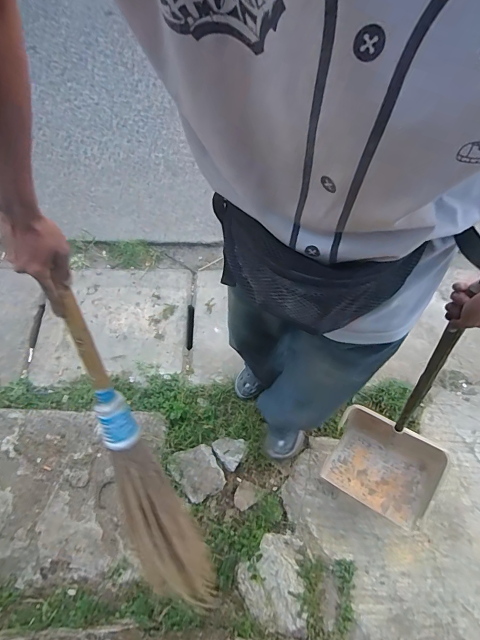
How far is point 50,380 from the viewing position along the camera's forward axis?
132.2 cm

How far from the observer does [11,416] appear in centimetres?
121.6

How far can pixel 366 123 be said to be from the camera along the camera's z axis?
20.3 cm

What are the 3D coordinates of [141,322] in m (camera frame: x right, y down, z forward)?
(-0.385, 0.009, 1.416)

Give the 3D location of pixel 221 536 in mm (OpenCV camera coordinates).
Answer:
(-53, 618, 1036)

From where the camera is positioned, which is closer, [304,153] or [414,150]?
[414,150]

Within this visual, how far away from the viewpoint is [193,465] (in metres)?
1.143

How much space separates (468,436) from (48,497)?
1348 millimetres

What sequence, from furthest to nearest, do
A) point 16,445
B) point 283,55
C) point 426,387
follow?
1. point 16,445
2. point 426,387
3. point 283,55

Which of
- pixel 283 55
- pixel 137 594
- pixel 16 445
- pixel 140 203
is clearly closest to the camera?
pixel 283 55

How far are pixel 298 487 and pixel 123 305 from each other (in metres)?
0.922

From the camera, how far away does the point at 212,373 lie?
134.0 centimetres

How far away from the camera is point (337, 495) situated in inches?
43.34

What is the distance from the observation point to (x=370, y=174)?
0.231m

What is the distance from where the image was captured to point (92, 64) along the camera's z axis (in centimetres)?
201.6

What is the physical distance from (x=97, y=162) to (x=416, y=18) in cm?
186.3

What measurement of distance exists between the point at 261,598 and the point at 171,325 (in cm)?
90.5

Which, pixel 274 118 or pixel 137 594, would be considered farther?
pixel 137 594

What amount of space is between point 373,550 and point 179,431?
661 millimetres

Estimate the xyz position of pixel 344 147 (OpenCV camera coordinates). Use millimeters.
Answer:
(64, -106, 224)

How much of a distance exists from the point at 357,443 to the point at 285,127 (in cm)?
101.4

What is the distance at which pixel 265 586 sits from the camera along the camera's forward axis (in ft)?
3.052

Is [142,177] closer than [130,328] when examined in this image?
No
